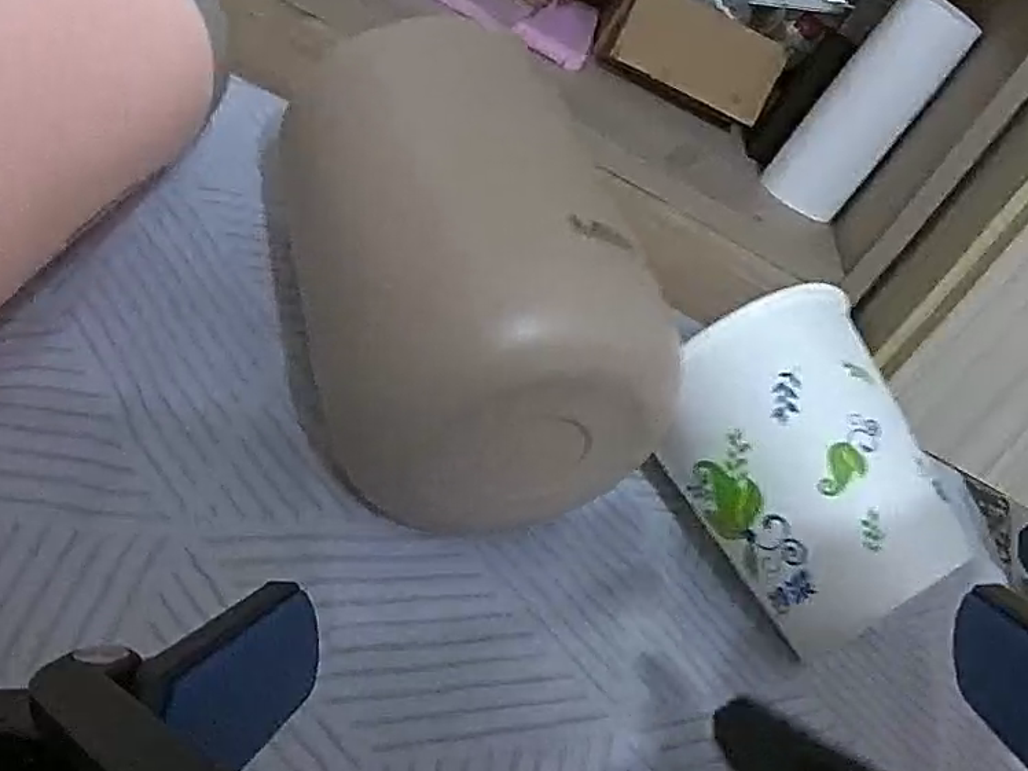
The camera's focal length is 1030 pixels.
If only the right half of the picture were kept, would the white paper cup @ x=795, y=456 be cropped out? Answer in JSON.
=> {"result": "no"}
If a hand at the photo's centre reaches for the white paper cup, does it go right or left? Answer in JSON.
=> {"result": "right"}
